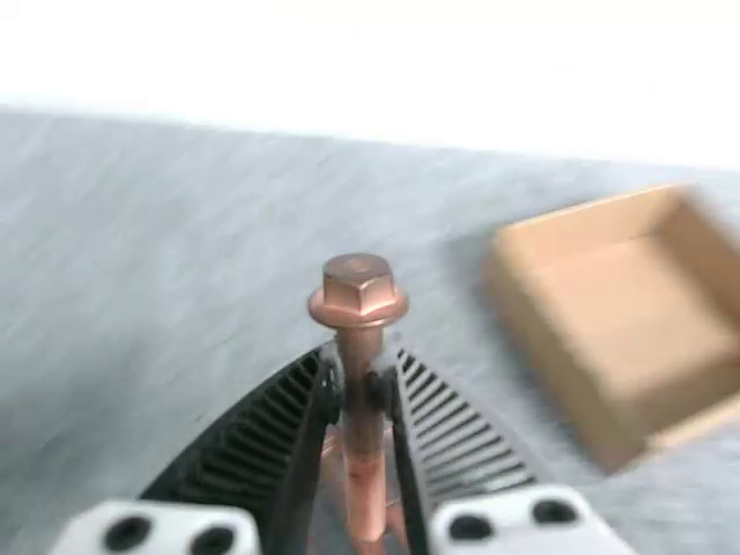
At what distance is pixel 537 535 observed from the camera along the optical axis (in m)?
0.069

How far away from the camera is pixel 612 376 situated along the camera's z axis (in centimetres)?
33.5

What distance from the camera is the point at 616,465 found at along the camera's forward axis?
0.900ft

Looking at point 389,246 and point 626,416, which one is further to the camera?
point 389,246

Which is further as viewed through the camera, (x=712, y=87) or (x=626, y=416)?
(x=712, y=87)

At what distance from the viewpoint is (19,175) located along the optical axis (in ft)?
1.313

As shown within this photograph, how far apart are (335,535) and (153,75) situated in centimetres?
36.7

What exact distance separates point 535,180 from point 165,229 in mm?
304

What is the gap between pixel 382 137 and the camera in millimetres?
461

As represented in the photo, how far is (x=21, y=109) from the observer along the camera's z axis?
0.448 metres

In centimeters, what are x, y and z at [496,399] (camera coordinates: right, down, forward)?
(7.7, 7.5, 31.9)

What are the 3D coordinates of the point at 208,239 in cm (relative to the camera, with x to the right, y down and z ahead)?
(-11.7, -2.7, 37.7)

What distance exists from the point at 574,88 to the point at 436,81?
0.109m

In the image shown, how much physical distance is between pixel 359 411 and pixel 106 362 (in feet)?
0.801

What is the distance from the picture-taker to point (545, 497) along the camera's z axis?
73mm

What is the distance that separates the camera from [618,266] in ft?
1.289

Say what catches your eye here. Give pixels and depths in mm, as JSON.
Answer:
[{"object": "cardboard box", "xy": [602, 323], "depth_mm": 360}, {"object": "copper bolt", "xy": [357, 290], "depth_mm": 106}]

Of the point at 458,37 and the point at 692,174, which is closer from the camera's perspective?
the point at 458,37
